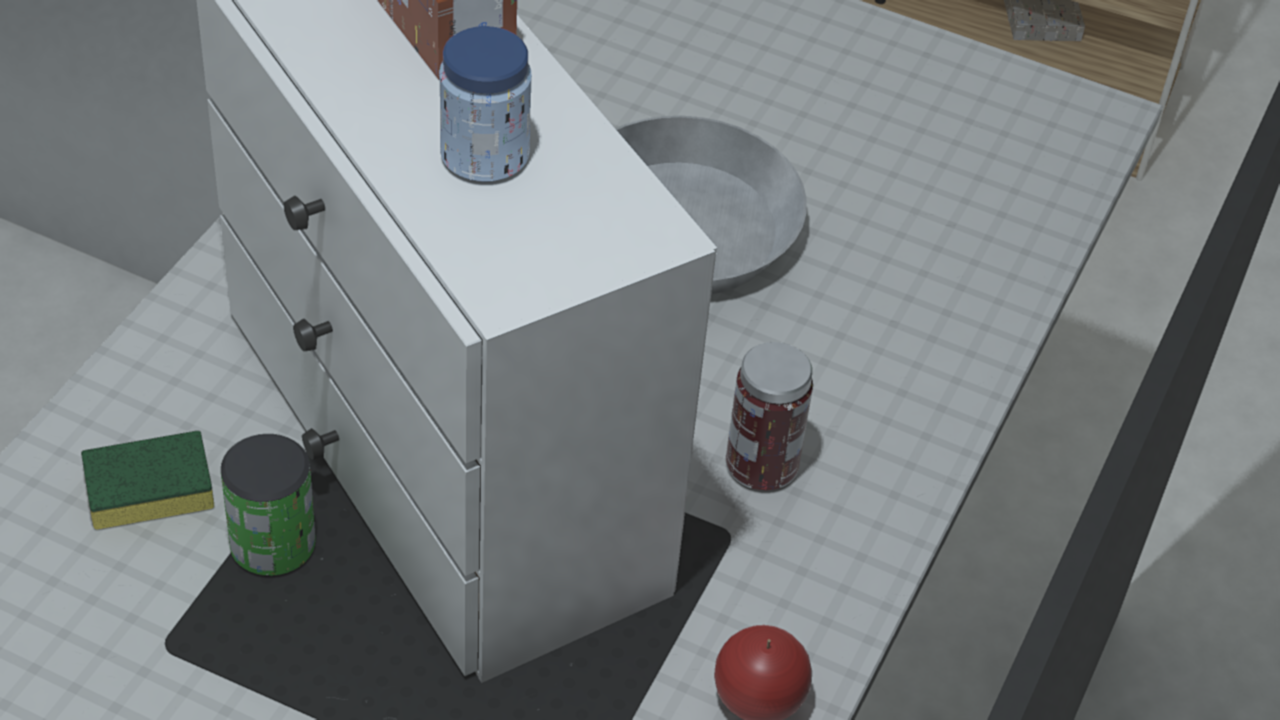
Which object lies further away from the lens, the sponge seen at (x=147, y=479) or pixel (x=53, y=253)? Pixel (x=53, y=253).
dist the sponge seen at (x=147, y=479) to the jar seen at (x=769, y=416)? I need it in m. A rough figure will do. Roughly 0.5 m.
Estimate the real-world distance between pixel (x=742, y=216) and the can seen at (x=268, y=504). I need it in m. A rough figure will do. Roughly 0.6 m.
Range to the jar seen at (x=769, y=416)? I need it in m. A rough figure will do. Roughly 1.9 m.
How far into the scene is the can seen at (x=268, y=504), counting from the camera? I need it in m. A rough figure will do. Roughly 1.8 m.
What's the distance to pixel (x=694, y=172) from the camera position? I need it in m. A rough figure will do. Roughly 2.3 m.
